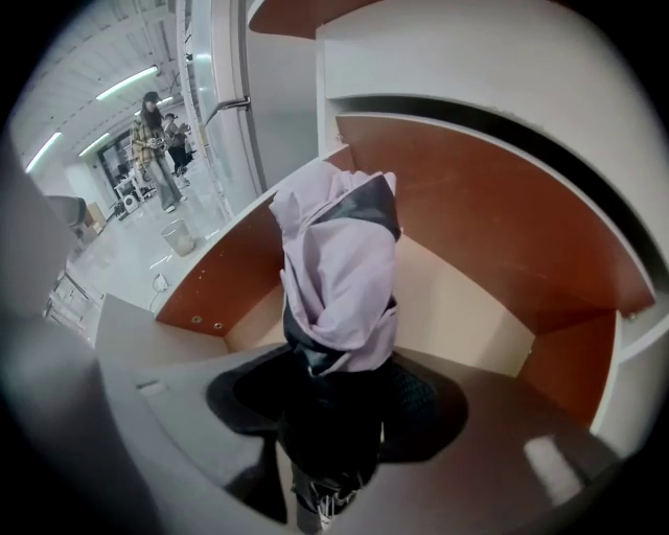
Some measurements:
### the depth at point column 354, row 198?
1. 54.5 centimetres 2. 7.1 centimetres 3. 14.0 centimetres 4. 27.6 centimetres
2.

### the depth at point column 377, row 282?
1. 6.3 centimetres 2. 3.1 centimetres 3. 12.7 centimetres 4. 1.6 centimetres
1.

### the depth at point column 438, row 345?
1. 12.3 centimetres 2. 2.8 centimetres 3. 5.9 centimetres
1.

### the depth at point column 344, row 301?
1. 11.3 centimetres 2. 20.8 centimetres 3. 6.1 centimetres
3.

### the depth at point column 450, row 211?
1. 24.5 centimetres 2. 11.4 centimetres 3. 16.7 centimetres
2.

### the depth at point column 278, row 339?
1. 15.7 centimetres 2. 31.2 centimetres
1.

